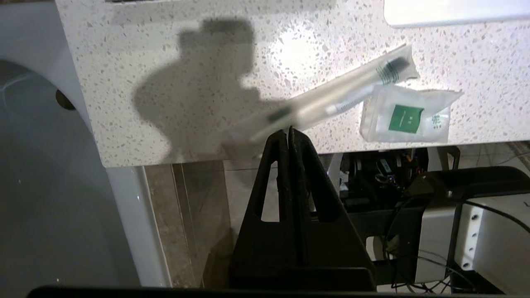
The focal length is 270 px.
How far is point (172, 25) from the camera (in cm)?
26.1
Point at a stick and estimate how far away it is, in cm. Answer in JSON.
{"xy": [343, 92], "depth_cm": 28.3}
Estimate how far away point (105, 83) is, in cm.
27.9
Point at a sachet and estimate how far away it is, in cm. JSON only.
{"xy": [407, 118], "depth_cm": 27.3}
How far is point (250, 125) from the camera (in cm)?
29.5
